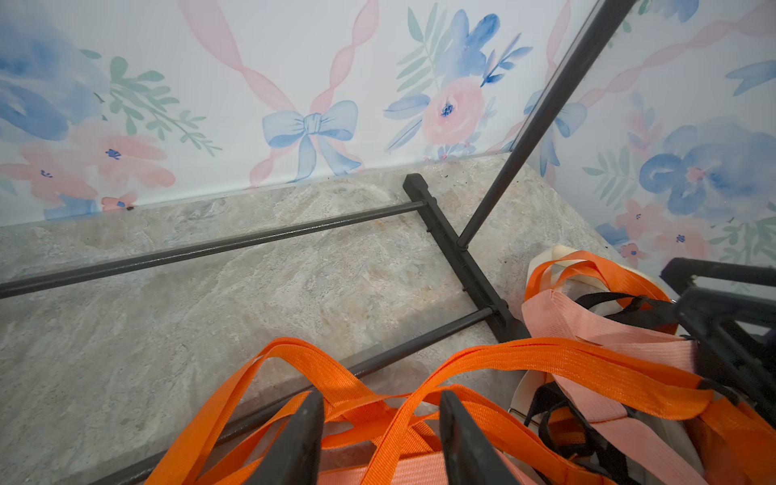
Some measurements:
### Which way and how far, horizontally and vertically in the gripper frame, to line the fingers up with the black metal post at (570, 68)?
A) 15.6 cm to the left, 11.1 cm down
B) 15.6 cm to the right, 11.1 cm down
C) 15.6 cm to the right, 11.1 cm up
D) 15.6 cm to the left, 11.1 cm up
C)

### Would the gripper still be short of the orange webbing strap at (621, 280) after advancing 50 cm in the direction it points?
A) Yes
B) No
B)

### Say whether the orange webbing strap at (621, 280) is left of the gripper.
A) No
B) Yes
A)

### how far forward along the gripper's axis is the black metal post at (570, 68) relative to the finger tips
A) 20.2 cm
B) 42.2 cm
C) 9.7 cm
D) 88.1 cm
A)

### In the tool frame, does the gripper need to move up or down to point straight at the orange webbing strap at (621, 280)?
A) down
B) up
A)

